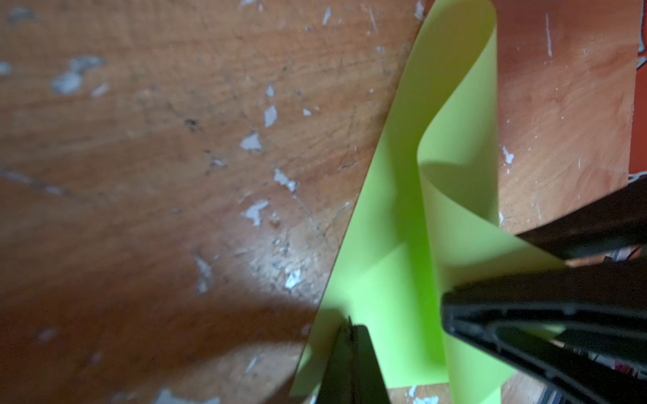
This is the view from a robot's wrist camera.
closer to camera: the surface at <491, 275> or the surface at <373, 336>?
the surface at <491, 275>
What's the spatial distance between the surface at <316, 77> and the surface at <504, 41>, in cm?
12.2 cm
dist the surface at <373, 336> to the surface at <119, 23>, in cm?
11.1 cm
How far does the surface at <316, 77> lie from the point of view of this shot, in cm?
7.8 cm
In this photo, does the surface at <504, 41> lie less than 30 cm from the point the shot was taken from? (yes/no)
yes
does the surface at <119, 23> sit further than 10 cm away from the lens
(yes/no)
no
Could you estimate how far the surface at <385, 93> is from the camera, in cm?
9.3 cm
